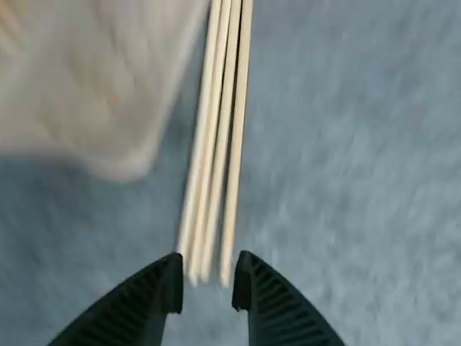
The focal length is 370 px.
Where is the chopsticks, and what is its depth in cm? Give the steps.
Location: (214, 148)
Endpoints: (194, 140), (242, 144)
Size in the image = sqrt((242 - 194)^2 + (144 - 140)^2) = 48 px
Physical size ≈ 2.8 cm
Depth = focal length * physical size / size in the image = 370 * 2.8 / 48 = 21.6 cm
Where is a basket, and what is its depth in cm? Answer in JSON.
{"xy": [59, 82], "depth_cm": 21.7}
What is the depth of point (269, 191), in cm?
21.4
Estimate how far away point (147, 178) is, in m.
0.21
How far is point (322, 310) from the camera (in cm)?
21.2
